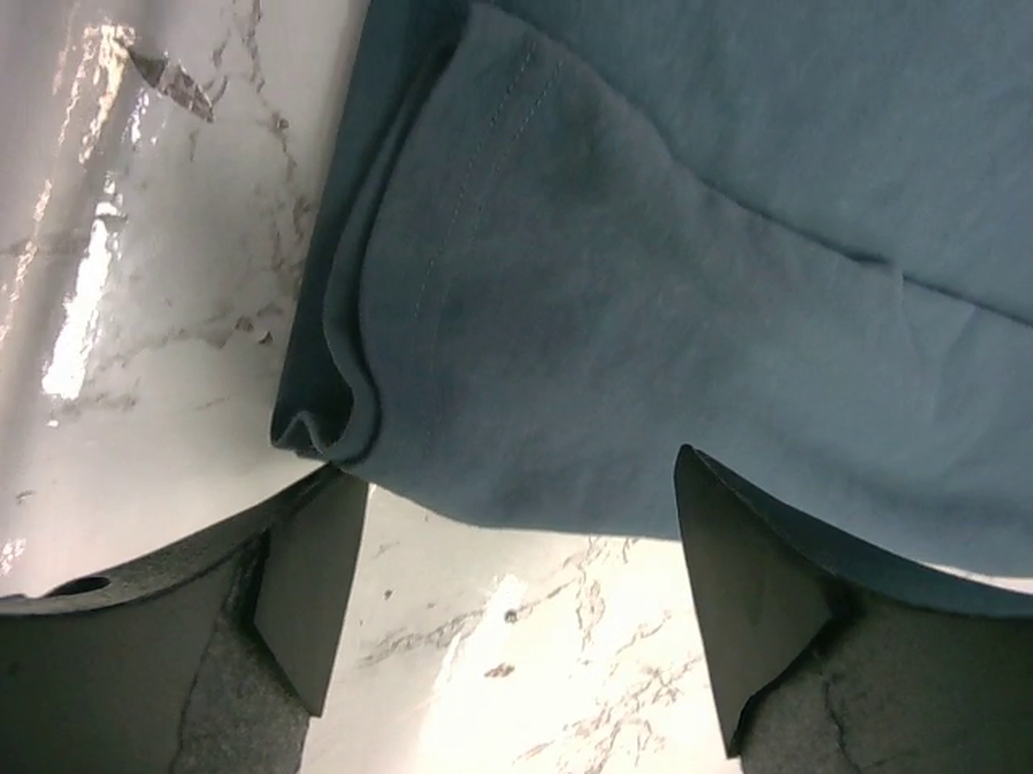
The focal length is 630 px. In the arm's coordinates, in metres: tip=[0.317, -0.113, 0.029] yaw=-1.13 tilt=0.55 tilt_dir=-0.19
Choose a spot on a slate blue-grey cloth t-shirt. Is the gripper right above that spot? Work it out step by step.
Slate blue-grey cloth t-shirt: at (727, 226)
Where the gripper would land: (495, 434)
Offset right in the picture ≈ 0.066 m
Offset up in the picture ≈ 0.048 m
Picture right, in the arm's axes = (cos(yaw), sin(yaw)) = (cos(-1.13), sin(-1.13)) = (0.427, -0.904)
Picture up, in the arm's axes = (-sin(yaw), cos(yaw)) = (0.904, 0.427)
Move = offset right · picture right + offset up · picture up = 0.066 · (0.427, -0.904) + 0.048 · (0.904, 0.427) = (0.072, -0.039) m
Goal = tip + move = (0.317, -0.113) + (0.072, -0.039) = (0.389, -0.152) m
Distance to move = √(0.072² + (-0.039)²) = 0.082 m
Lined up (within 0.02 m)? 0.082 ≥ 0.02, so no
